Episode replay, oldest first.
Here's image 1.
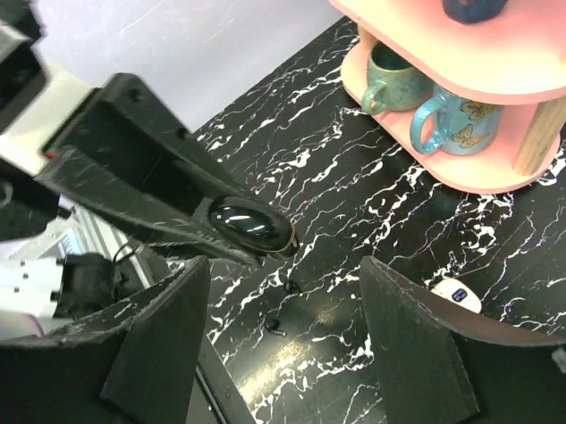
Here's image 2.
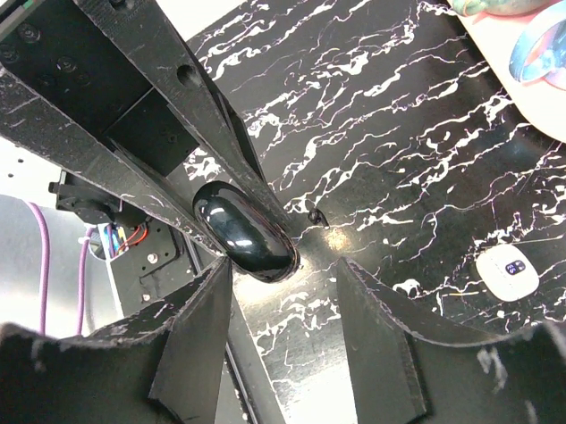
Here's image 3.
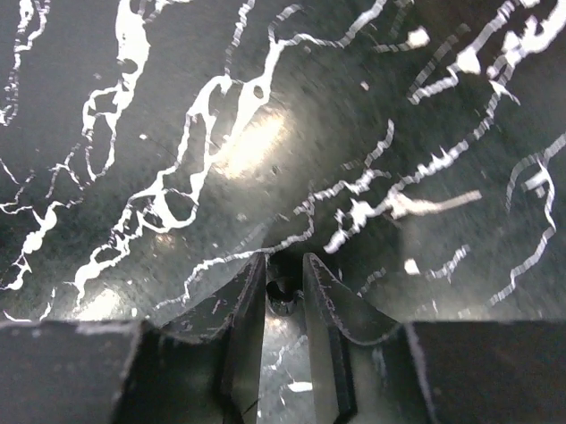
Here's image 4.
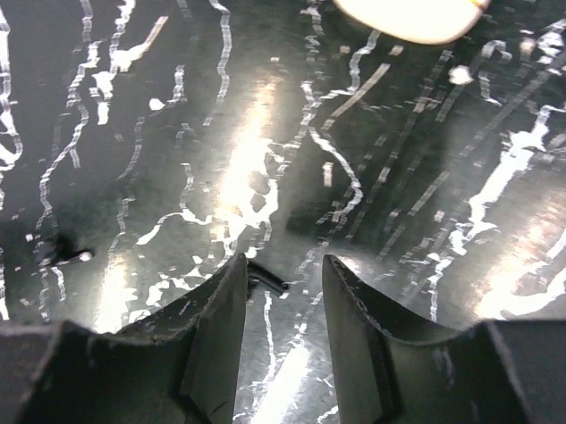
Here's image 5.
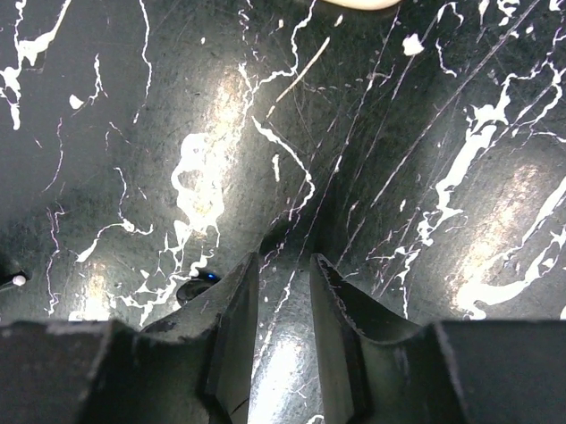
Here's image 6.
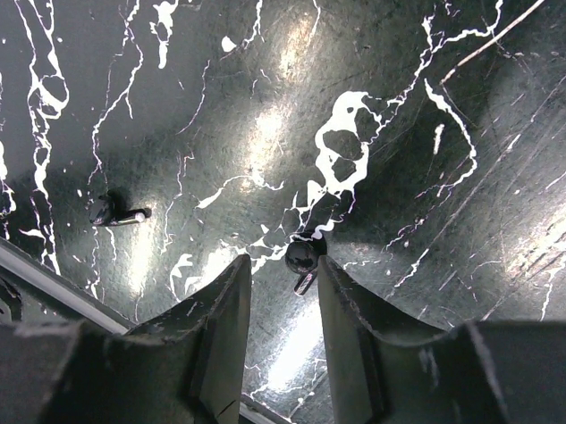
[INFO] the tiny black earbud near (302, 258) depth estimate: 160 millimetres
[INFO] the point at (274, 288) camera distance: 186 millimetres
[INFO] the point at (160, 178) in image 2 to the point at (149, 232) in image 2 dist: 363 millimetres
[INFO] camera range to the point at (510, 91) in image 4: 131 millimetres
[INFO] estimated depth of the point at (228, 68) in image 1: 734 millimetres
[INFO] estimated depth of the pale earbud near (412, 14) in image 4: 118 millimetres
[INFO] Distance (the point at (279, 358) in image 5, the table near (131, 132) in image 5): 126 millimetres
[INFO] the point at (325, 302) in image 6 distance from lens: 116 millimetres
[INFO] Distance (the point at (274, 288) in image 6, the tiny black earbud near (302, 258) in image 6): 35 millimetres
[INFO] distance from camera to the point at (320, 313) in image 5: 110 millimetres
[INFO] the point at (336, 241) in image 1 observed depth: 514 millimetres
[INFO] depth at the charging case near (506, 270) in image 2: 353 millimetres
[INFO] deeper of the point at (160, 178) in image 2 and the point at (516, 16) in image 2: the point at (516, 16) in image 2
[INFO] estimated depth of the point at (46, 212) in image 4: 214 millimetres
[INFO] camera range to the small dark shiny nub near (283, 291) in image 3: 156 millimetres
